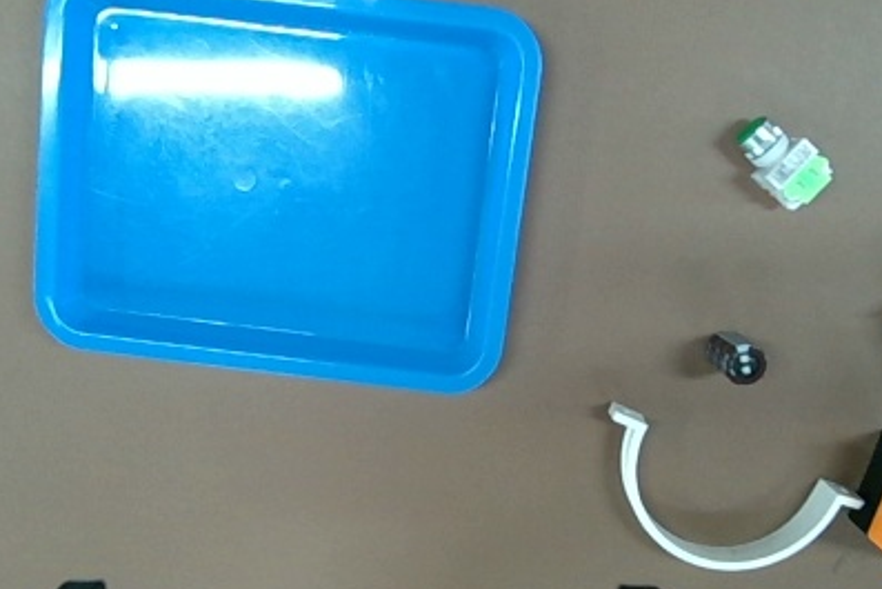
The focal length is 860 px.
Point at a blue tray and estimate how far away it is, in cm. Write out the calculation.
Location: (283, 167)
Opposite edges: (41, 150), (520, 205)
Span in the image = √((520 − 41)² + (205 − 150)²) = 482 px
Actual span ≈ 33.0 cm
Distance from the camera = focal length × actual span / span in the image = 860 × 33.0 / 482 = 58.9 cm
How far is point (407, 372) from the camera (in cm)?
61.3
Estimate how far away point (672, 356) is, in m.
0.64
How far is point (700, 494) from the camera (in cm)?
65.5
